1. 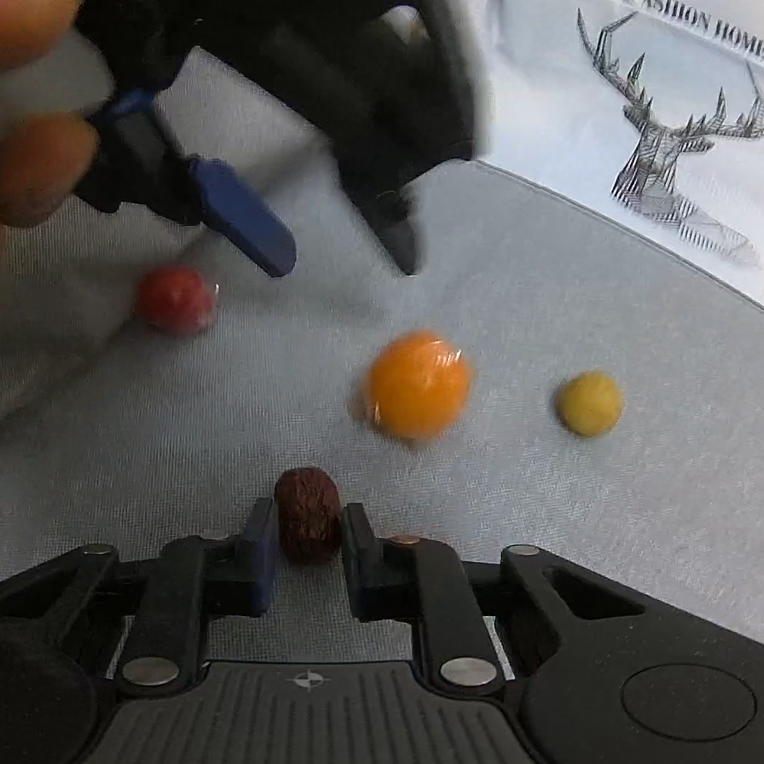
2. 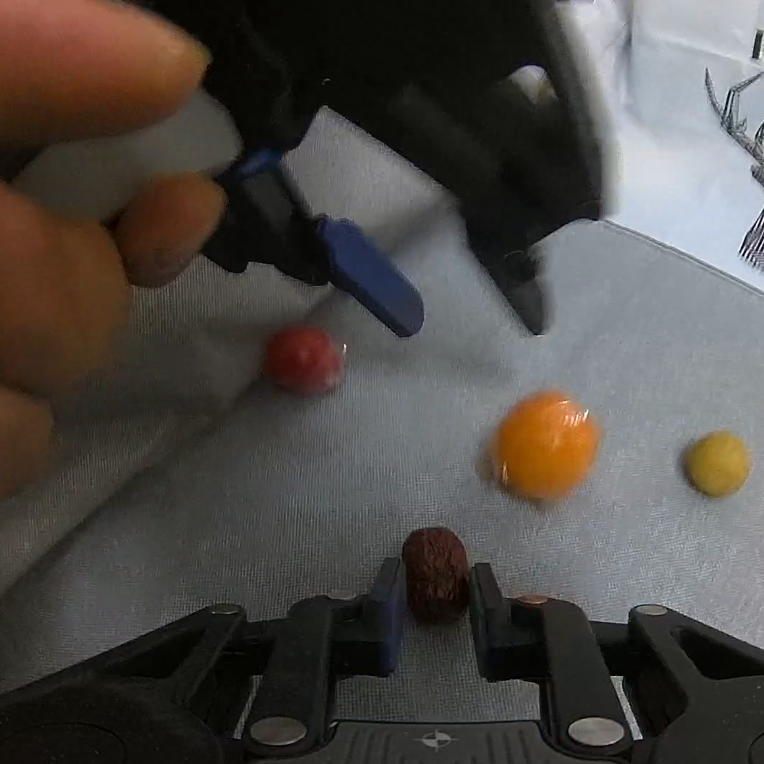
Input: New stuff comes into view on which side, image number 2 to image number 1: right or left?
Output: right
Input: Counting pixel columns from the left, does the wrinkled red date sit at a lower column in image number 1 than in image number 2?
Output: yes
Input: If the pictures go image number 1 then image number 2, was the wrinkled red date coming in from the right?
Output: no
